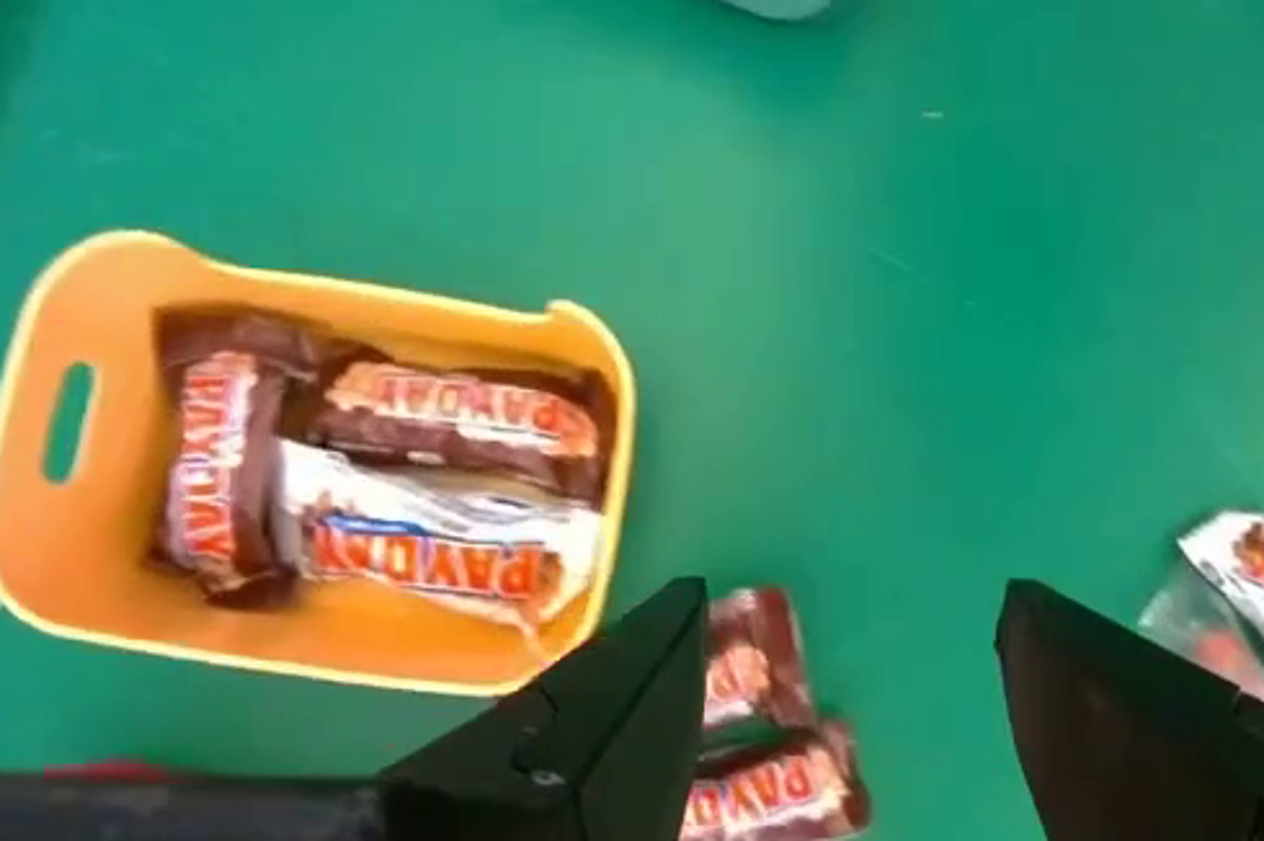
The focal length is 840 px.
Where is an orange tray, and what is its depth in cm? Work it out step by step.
Location: (60, 532)
Edge pixels: (271, 673), (335, 283)
Size in pixels = √((335 − 271)² + (673 − 283)²) = 395 px
Real size ≈ 10.8 cm
Distance from the camera = focal length × real size ÷ size in pixels = 840 × 10.8 ÷ 395 = 23.0 cm
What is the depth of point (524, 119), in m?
0.284
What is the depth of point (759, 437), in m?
0.280
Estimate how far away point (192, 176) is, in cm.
27.4
